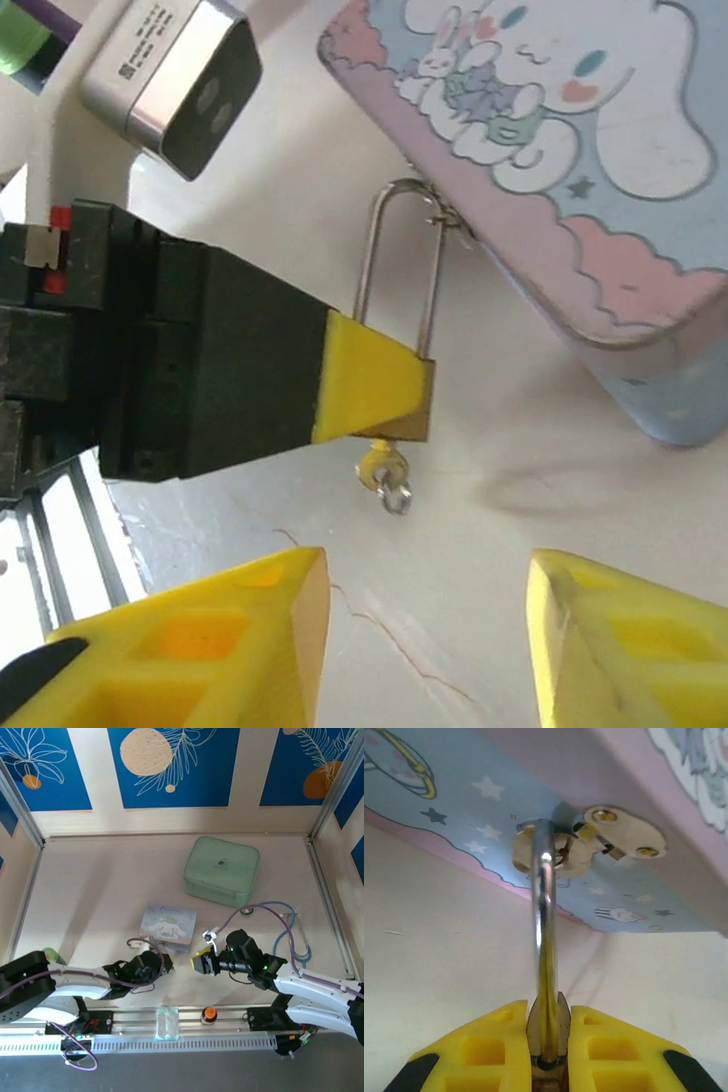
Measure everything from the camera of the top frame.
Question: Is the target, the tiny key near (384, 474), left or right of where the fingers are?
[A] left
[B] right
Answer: A

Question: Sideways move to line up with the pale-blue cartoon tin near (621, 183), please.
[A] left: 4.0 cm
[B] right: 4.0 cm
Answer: B

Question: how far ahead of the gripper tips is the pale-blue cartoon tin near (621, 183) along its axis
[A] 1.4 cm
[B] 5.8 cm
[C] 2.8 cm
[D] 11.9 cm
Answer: B

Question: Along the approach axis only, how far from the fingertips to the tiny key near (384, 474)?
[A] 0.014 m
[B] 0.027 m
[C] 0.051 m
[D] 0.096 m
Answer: D

